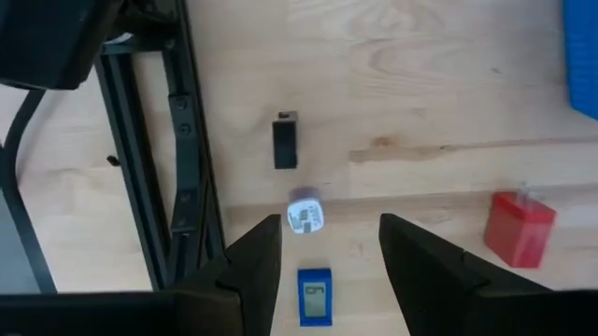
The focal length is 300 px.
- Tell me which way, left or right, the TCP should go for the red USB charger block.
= right
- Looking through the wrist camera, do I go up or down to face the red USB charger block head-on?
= down
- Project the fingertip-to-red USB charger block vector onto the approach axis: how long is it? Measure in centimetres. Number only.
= 13.2
